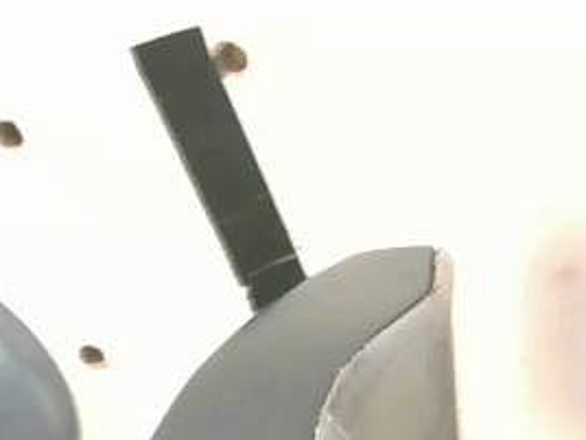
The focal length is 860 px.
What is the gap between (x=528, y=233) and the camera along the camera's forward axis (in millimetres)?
219

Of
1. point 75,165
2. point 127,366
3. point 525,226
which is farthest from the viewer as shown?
point 127,366

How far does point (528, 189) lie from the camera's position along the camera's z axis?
21.5cm

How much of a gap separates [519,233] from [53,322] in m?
0.136

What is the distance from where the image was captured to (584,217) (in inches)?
8.43

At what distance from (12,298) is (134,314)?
3.6 cm

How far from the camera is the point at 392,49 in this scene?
210 millimetres

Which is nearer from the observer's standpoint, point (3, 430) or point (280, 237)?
point (280, 237)

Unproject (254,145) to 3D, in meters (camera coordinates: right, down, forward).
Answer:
(-0.009, -0.018, 0.227)

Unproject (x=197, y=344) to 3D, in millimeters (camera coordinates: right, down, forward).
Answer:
(-27, 36, 253)

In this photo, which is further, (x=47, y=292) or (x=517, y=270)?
(x=47, y=292)

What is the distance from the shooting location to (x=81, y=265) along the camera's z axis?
0.251 metres

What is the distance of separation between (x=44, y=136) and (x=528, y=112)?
12.4 centimetres

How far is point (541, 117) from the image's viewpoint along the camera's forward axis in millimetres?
207

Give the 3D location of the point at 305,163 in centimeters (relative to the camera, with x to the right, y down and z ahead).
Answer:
(0.4, -1.4, 22.6)

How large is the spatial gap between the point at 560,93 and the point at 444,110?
2.8 cm

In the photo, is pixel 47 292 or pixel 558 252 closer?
pixel 558 252

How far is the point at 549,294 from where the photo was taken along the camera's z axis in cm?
22.4

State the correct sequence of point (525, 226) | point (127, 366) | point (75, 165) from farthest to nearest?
point (127, 366), point (75, 165), point (525, 226)

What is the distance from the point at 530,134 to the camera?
0.688 ft

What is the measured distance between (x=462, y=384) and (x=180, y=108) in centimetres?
10.7

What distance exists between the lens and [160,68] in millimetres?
224

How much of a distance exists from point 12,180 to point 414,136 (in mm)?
108
